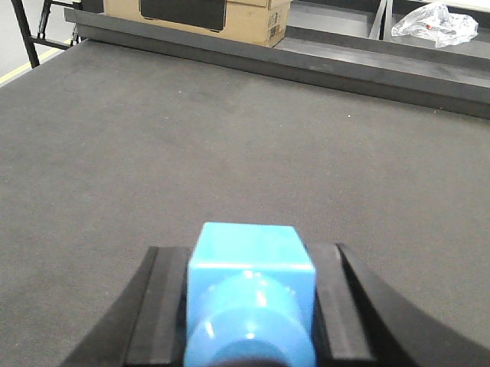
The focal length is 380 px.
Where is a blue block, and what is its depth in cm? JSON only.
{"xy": [250, 282], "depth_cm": 8.9}
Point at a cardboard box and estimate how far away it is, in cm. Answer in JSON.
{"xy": [256, 22], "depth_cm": 98.2}
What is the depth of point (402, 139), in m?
0.832
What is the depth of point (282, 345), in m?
0.078
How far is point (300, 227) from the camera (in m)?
0.609
